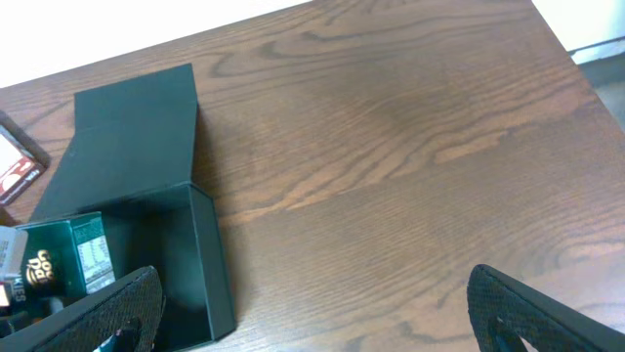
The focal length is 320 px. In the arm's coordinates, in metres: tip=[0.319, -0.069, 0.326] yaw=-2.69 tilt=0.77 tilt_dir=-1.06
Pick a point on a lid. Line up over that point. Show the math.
Lid: pixel (129, 153)
Going straight down, the gripper lands at: (324, 288)
Gap right in the picture ≈ -0.269 m
Gap up in the picture ≈ 0.173 m
Picture right, in the arm's axes = (cos(yaw), sin(yaw)) = (cos(-2.69), sin(-2.69)) = (-0.900, -0.436)
Picture up, in the arm's axes = (-sin(yaw), cos(yaw)) = (0.436, -0.900)
Move = gap right × picture right + gap up × picture up = -0.269 × (-0.900, -0.436) + 0.173 × (0.436, -0.900) = (0.318, -0.038) m
New position = tip + move = (0.319, -0.069) + (0.318, -0.038) = (0.637, -0.107) m
Distance to move = √(0.318² + (-0.038)²) = 0.320 m
Already lined up (within 0.02 m)? 0.320 ≥ 0.02, so no
